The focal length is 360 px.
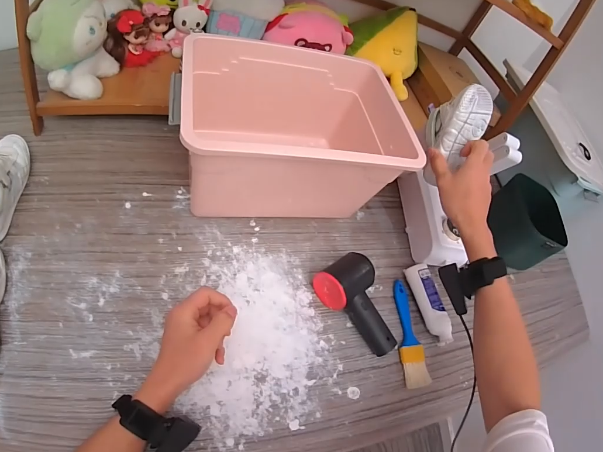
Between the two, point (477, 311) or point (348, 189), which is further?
point (348, 189)

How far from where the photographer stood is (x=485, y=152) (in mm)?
456

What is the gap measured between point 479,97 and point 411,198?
0.794ft

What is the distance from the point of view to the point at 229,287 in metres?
0.475

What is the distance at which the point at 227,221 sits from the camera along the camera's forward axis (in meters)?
0.526

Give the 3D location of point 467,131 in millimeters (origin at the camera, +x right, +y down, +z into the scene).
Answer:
(242, -137, 469)

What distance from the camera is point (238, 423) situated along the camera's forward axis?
386 millimetres

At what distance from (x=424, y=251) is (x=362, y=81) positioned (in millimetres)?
306

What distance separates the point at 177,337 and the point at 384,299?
328 mm

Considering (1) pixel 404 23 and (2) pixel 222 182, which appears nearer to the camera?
(2) pixel 222 182

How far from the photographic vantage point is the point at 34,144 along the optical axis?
1.545 feet

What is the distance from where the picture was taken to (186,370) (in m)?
0.334

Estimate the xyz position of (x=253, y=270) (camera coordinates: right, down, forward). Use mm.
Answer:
(-66, 63, 500)

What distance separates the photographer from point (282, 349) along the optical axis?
0.455 m

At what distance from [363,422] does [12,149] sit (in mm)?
649

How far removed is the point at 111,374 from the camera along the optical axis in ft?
1.182

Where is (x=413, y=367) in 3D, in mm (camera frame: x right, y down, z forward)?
(171, 212, 495)

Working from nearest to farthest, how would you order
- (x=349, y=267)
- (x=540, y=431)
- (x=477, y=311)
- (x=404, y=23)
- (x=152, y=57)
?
1. (x=540, y=431)
2. (x=477, y=311)
3. (x=349, y=267)
4. (x=152, y=57)
5. (x=404, y=23)

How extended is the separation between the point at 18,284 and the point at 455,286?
0.588 m

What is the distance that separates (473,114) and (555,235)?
1.329ft

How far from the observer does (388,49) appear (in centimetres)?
72.8

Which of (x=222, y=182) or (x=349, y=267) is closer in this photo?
(x=222, y=182)

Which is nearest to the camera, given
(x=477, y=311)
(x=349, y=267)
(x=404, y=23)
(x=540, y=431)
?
(x=540, y=431)
